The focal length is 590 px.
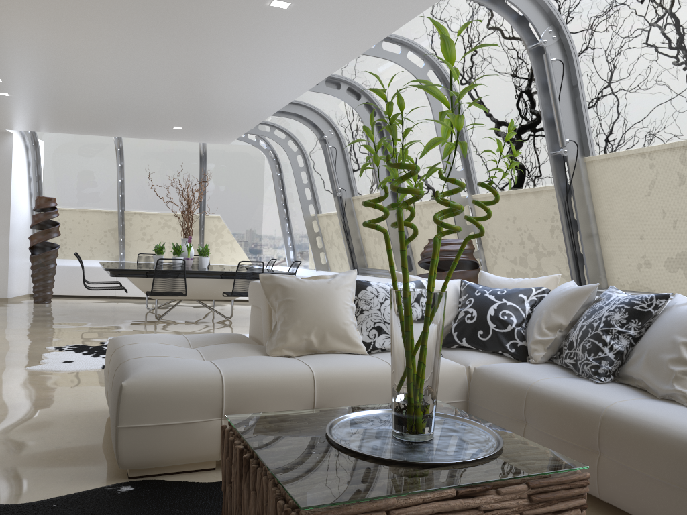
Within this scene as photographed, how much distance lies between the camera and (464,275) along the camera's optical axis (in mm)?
5333

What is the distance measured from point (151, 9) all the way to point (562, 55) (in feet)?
10.8

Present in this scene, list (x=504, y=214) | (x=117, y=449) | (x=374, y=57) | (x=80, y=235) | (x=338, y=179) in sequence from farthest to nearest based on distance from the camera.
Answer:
(x=80, y=235), (x=338, y=179), (x=374, y=57), (x=504, y=214), (x=117, y=449)

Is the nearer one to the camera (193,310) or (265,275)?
(265,275)

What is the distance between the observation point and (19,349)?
5.82 meters

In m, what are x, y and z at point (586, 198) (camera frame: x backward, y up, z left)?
(-4.92, 0.49, -2.01)

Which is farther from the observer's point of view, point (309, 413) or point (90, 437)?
point (90, 437)

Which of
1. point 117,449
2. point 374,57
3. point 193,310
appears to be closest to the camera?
point 117,449

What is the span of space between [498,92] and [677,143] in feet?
6.43

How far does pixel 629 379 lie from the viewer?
9.31 ft

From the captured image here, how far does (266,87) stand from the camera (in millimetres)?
6735

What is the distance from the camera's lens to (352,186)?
9083 millimetres

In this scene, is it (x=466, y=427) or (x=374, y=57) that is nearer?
(x=466, y=427)

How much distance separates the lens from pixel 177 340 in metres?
3.69

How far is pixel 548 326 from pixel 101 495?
2388 mm

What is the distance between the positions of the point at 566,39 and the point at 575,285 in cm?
224

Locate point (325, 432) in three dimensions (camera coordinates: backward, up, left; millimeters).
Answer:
(-2111, -620, 63)

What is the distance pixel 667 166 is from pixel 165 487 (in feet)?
12.6

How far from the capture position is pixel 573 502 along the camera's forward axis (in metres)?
1.83

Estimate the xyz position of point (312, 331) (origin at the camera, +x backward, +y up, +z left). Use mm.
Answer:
(-3349, -417, 172)

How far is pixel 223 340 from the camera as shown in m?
3.75

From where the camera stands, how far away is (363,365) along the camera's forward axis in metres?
3.16

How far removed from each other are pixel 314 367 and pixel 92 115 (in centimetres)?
702
